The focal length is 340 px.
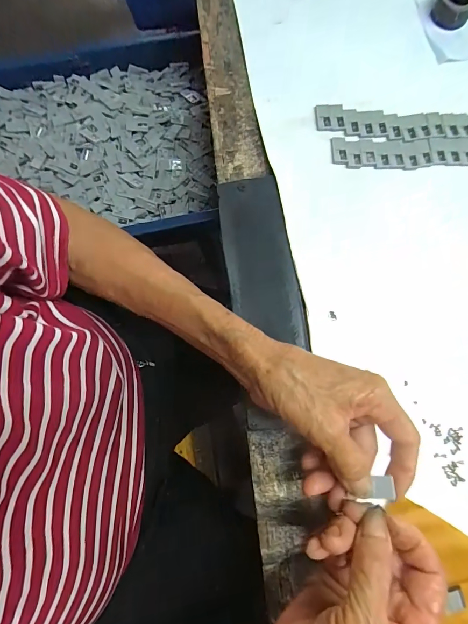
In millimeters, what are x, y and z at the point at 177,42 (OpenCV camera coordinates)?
(-81, -396, 499)

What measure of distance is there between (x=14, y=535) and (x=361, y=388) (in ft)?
0.689

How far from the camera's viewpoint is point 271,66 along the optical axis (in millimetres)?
349

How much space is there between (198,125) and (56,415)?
0.420m

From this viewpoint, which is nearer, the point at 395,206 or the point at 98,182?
the point at 395,206

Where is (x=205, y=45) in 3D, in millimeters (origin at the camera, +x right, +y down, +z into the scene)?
(-29, -282, 358)

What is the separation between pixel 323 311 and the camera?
11.16 inches

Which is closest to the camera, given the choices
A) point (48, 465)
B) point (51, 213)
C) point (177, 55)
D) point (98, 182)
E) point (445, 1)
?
point (48, 465)

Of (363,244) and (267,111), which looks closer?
(363,244)

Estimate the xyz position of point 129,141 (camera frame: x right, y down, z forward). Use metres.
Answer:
(-0.139, -0.229, 0.464)

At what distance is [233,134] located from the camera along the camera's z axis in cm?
32.9

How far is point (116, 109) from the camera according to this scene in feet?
1.598

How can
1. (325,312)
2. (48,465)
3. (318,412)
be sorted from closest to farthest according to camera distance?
(318,412), (48,465), (325,312)

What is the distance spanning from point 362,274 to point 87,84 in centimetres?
49.7

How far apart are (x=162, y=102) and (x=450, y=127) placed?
1.253 feet

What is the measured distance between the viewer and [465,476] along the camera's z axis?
0.839 ft

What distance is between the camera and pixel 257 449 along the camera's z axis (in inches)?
10.69

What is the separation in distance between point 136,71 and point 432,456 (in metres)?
0.627

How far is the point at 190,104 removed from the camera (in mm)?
490

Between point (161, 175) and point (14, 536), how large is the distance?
397 millimetres

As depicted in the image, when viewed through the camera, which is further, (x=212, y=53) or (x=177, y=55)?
(x=177, y=55)

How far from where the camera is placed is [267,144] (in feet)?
1.066

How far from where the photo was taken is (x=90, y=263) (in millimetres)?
258
